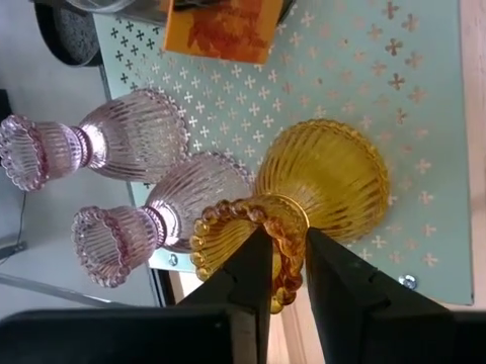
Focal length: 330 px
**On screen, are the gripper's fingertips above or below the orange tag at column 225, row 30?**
The gripper's fingertips appear below the orange tag at column 225, row 30 in the image.

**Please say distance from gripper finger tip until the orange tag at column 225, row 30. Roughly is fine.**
The fingertips are 8 centimetres from the orange tag at column 225, row 30.

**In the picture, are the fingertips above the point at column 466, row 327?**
Yes.

